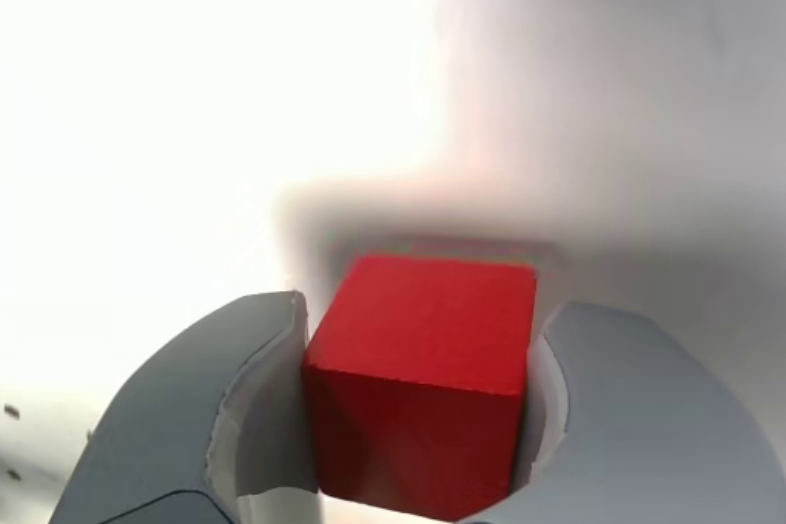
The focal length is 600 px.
The object referred to as the red cube seen at <427, 378> is roughly five centimetres long.
A grasp on the red cube seen at <427, 378> requires a jaw opening of about four centimetres.
